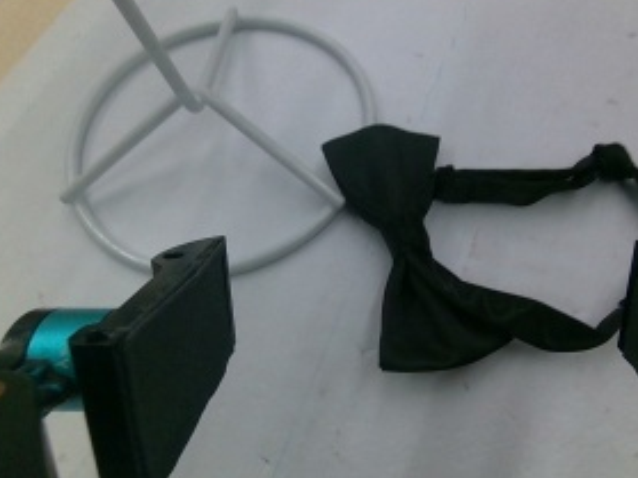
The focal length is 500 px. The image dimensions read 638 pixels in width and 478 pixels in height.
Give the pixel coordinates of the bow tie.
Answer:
(412, 275)

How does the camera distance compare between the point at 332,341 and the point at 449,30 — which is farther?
the point at 449,30

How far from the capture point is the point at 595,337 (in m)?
0.152

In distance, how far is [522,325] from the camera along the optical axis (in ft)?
0.517

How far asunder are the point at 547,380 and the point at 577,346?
0.053 feet

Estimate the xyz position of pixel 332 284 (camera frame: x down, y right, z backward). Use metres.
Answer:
(0.017, 0.006, -0.189)

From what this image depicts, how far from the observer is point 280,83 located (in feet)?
0.774

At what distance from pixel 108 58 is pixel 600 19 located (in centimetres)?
24.0

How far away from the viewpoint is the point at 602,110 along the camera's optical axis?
0.657 ft

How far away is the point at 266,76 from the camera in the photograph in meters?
0.239

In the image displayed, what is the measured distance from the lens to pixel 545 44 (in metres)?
0.220

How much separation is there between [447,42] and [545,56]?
0.150 ft

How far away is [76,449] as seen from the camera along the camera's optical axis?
0.181m

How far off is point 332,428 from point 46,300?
12.4cm

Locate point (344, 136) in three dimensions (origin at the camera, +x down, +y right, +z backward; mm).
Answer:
(-41, 11, -199)

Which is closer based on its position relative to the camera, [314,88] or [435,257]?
[435,257]

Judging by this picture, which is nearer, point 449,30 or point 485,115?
point 485,115

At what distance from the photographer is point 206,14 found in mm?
262
